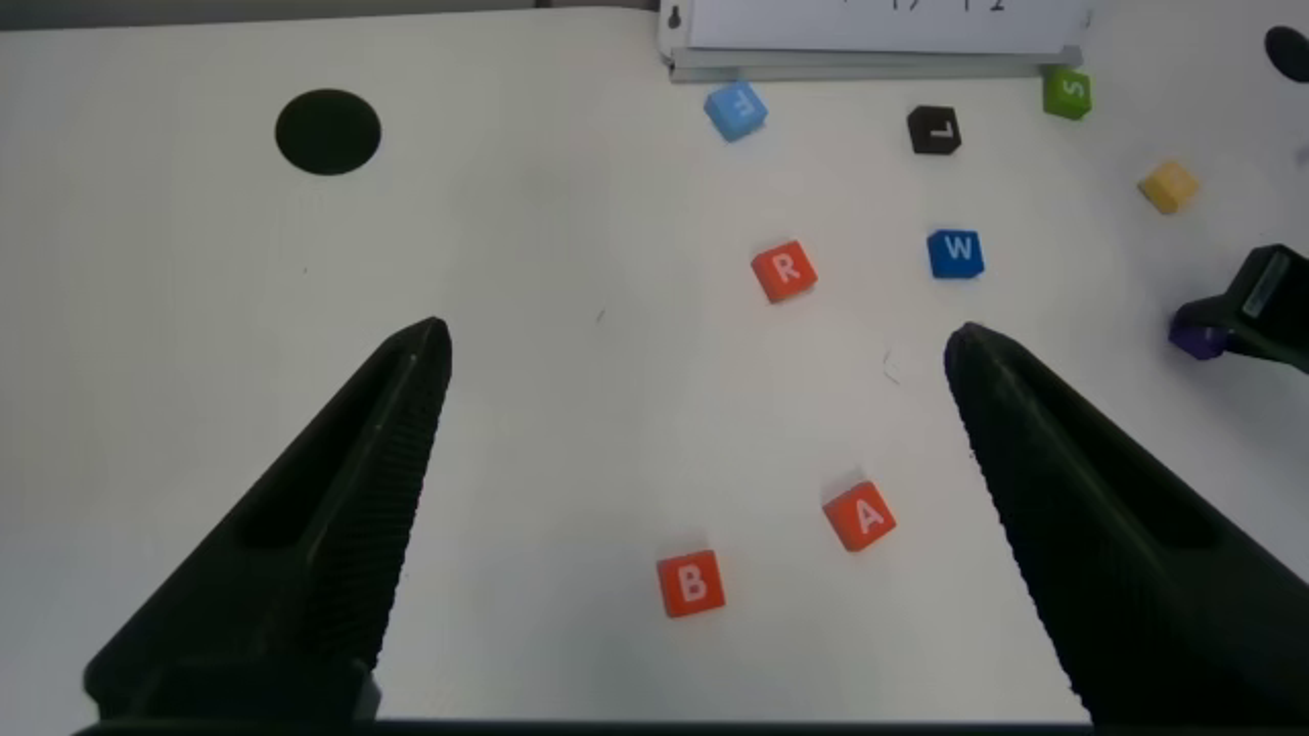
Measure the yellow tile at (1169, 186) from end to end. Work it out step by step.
True span ≈ 3.6 cm
Edge pixels: (1153, 170), (1188, 205)
Span in pixels = sqrt((1188 - 1153)^2 + (205 - 170)^2) = 49 px
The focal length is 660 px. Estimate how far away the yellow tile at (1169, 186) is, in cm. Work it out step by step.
Depth = focal length * true span / span in pixels = 660 * 3.6 / 49 = 48.5 cm
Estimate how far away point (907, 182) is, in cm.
46.1
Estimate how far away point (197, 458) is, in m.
0.330
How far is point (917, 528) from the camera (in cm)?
39.6
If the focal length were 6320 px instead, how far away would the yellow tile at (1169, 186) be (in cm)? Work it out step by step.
Depth = focal length * true span / span in pixels = 6320 * 3.6 / 49 = 464.3 cm
